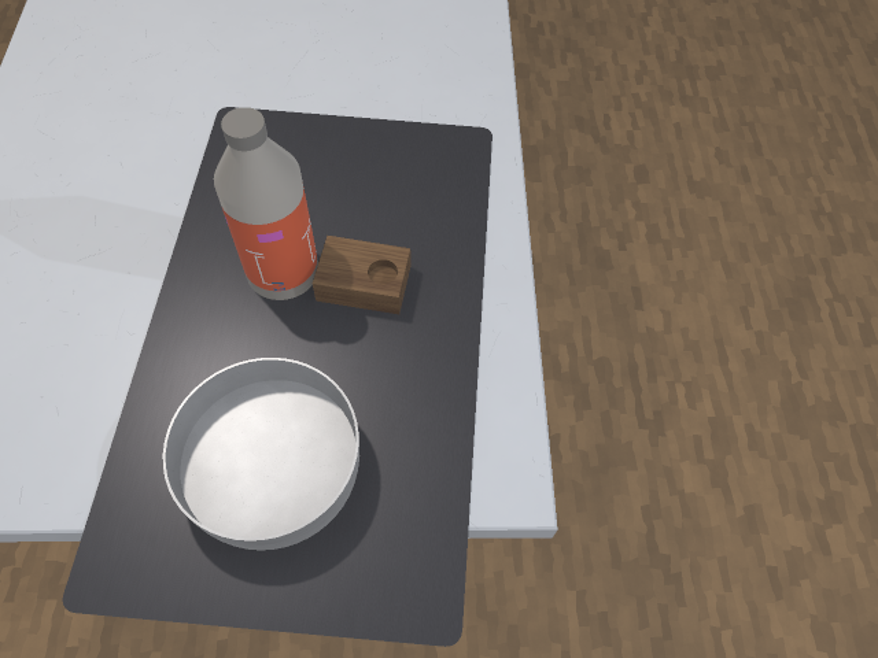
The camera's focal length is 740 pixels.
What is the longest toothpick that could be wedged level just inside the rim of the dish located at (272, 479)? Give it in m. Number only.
0.141
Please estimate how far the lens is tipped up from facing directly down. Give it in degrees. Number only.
30
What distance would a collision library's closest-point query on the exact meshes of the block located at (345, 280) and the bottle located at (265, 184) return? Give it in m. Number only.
0.005
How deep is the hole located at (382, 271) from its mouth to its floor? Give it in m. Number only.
0.010
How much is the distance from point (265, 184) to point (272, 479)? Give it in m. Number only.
0.226
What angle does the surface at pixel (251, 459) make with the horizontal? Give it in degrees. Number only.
0
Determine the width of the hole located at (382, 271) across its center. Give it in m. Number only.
0.026
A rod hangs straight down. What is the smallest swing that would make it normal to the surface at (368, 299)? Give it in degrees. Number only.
89
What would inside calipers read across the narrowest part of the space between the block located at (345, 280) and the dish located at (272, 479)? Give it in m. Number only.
0.081
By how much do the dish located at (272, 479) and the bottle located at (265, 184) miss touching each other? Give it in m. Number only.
0.080
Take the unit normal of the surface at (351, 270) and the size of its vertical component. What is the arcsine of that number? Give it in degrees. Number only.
90
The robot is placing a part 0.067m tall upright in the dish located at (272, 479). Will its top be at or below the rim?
No.
